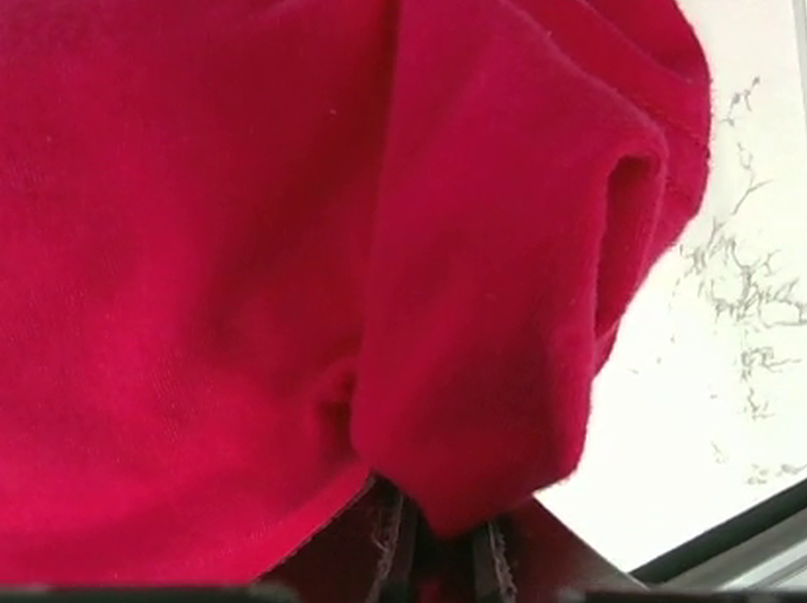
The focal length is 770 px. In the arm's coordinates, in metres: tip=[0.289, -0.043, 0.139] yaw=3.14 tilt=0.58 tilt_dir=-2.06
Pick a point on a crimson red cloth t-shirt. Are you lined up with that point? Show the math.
Crimson red cloth t-shirt: pixel (129, 221)
Going straight down, the gripper lands at: (340, 276)
Offset right in the image ≈ -0.054 m
Offset up in the image ≈ 0.042 m
Image right, in the arm's axes = (cos(yaw), sin(yaw)) = (cos(3.14), sin(3.14)) = (-1.000, 0.002)
Image up, in the arm's axes = (-sin(yaw), cos(yaw)) = (-0.002, -1.000)
Move = offset right × image right + offset up × image up = -0.054 × (-1.000, 0.002) + 0.042 × (-0.002, -1.000) = (0.054, -0.042) m
Target = tip + move = (0.289, -0.043) + (0.054, -0.042) = (0.343, -0.085) m
Length of the move = √(0.054² + (-0.042)²) = 0.068 m
Lined up (within 0.02 m)? 0.068 ≥ 0.02, so no
